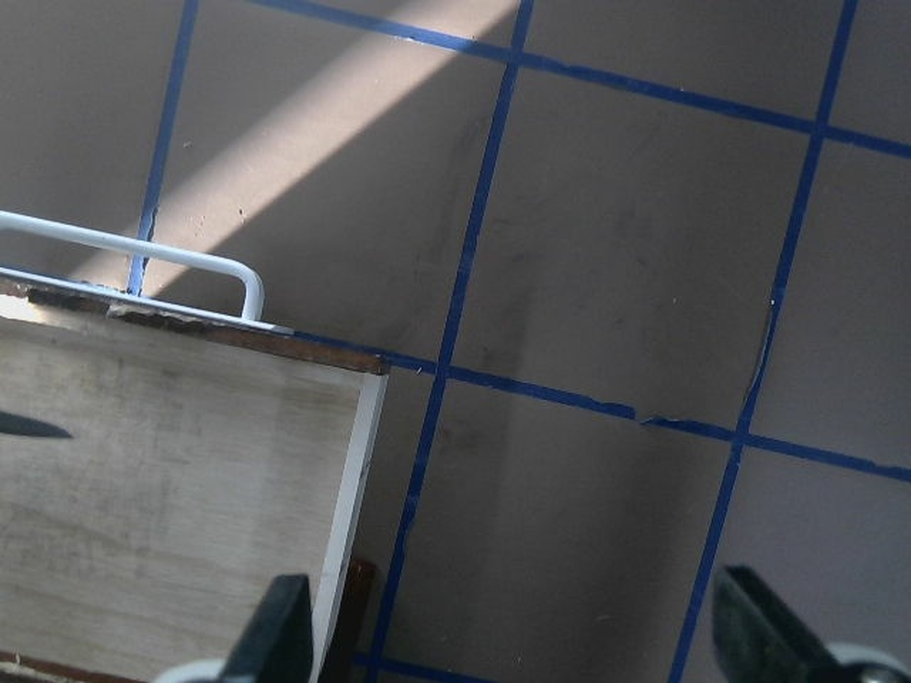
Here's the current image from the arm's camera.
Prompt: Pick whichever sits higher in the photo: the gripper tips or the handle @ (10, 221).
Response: the handle @ (10, 221)

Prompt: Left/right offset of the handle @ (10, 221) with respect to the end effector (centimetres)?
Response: 27.1 to the left

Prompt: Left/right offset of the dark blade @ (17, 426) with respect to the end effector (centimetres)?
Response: 27.2 to the left

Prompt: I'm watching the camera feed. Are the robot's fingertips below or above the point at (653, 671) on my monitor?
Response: above

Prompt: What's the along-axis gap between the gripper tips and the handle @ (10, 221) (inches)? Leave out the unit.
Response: 9.0

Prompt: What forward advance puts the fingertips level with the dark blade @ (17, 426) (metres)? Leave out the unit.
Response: 0.226

